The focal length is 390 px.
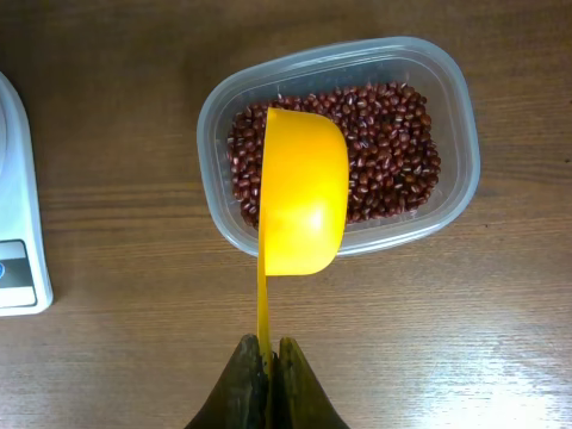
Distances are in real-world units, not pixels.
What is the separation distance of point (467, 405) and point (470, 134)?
211mm

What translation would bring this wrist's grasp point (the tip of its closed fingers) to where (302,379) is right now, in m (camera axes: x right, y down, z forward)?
(0.006, -0.005, -0.025)

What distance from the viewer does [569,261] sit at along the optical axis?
0.29m

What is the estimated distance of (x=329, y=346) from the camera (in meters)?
0.30

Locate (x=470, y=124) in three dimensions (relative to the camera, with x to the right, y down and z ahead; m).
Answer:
(0.104, -0.051, 0.220)

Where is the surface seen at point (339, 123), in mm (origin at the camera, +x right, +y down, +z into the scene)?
(36, -61, 262)

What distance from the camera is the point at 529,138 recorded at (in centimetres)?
29.1

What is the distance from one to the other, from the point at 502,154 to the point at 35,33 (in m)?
0.39

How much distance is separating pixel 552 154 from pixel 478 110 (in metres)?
0.06

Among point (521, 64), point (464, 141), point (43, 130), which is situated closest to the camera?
point (464, 141)

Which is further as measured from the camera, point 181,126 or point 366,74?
point 181,126

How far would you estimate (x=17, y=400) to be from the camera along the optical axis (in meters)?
0.32

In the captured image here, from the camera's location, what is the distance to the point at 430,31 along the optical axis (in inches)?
11.57

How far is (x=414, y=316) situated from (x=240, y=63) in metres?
0.24

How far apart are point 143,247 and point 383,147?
0.20 meters

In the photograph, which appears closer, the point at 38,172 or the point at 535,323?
the point at 535,323

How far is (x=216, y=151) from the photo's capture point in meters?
0.24

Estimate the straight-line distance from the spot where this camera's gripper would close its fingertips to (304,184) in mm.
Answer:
50

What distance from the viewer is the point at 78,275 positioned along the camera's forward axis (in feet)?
1.04

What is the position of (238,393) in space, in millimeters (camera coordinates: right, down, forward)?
(-8, 30, 65)

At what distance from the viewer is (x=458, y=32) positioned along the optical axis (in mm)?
293

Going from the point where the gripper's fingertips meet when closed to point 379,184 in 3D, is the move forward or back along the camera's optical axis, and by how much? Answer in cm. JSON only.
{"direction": "forward", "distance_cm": 16.3}

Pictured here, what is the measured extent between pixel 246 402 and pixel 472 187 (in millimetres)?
199

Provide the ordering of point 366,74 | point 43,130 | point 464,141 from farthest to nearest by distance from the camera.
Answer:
point 43,130 > point 366,74 > point 464,141

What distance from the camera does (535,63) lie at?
290 millimetres

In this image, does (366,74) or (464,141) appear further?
(366,74)

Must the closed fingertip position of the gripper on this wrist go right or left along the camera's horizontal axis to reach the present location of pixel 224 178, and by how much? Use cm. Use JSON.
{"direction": "left", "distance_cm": 3.7}
